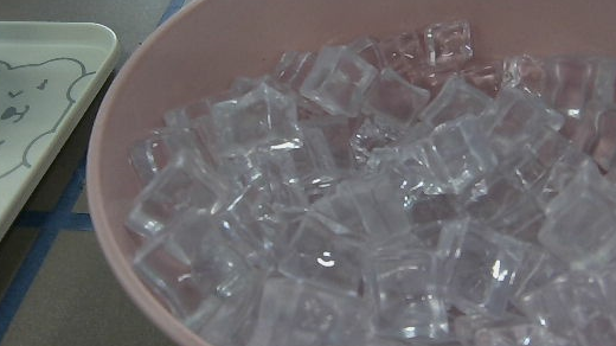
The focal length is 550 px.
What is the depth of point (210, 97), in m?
0.230
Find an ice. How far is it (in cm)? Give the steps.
Pixel: (338, 79)
Endpoints: (313, 66), (363, 93)
Size in pixels = √((363 − 313)² + (93 − 66)²) = 57 px
Physical size ≈ 2.6 cm
Depth = focal length × physical size ÷ size in pixels = 550 × 2.6 ÷ 57 = 25.1 cm
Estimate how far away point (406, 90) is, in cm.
23.9
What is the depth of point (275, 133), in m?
0.199
